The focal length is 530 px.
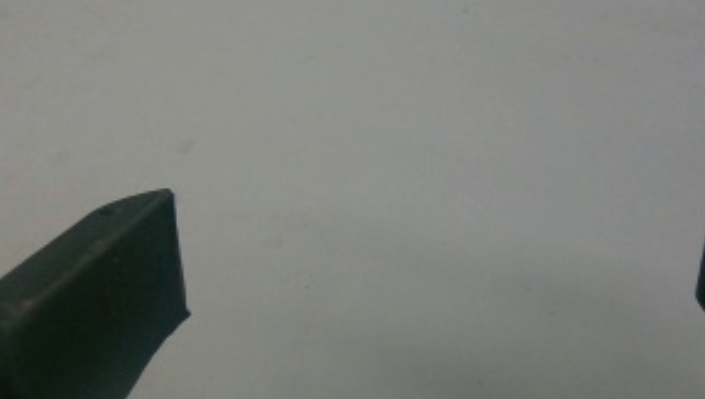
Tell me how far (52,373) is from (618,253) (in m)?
0.151

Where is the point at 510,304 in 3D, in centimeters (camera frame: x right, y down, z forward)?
(4.6, 3.1, 15.5)

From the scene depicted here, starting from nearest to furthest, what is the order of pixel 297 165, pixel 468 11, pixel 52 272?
pixel 52 272 → pixel 297 165 → pixel 468 11

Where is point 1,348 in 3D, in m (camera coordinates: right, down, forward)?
(-0.036, 0.015, 0.058)

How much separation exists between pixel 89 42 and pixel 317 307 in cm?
18.5

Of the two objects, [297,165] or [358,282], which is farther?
[297,165]

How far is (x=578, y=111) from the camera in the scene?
19.7cm

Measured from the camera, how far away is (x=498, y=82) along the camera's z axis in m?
0.211

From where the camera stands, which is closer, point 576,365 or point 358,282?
point 576,365

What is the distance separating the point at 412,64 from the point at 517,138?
59 mm

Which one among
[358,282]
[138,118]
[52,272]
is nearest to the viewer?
[52,272]

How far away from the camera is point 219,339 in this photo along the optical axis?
15.9cm

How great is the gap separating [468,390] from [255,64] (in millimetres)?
161

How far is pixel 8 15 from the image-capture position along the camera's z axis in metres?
0.283

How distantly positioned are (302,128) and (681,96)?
14.8cm

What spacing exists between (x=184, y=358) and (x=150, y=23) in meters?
0.177

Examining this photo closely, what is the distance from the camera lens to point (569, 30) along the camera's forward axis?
0.226m

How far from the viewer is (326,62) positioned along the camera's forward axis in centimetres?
23.0

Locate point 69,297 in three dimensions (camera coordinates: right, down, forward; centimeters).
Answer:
(-3.3, 1.1, 6.5)

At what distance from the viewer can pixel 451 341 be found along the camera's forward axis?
150 millimetres

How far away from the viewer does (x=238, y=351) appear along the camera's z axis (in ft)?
0.512

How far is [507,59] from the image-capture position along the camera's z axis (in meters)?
0.218

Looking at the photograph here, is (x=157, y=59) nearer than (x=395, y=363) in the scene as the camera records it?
No
